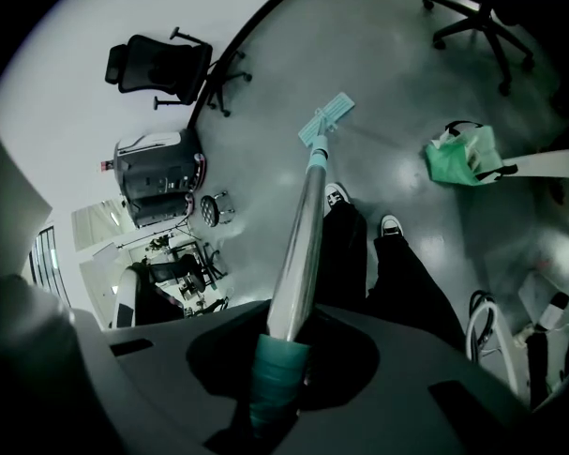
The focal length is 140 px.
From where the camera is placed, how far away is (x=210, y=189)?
1.69m

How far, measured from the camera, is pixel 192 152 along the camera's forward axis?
149.8 cm

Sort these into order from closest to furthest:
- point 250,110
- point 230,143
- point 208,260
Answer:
point 250,110 → point 230,143 → point 208,260

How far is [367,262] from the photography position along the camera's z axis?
2.500 feet

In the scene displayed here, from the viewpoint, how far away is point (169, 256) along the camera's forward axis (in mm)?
2373

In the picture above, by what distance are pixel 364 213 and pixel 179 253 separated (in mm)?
3179

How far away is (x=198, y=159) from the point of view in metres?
1.51

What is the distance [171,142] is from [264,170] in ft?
4.60

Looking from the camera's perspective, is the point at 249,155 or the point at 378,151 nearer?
the point at 378,151

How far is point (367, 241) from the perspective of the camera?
73.8cm

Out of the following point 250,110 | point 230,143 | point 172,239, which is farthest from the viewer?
point 172,239

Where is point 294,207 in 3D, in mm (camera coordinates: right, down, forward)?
(72, -139, 989)

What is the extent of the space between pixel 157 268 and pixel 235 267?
1187mm

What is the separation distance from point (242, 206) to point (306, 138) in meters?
0.88

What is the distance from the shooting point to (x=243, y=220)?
1415 millimetres

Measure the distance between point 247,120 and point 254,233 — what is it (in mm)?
1023

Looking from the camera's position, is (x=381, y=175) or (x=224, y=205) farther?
(x=224, y=205)

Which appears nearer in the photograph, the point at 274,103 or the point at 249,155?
the point at 274,103

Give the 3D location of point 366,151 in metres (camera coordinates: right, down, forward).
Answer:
(0.422, -0.397, 0.625)

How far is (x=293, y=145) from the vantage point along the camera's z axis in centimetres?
86.1

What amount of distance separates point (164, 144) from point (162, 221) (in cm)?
148.8

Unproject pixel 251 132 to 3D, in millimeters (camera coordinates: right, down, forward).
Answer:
(-275, -790, 1042)

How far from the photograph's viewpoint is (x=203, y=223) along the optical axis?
2.14 m
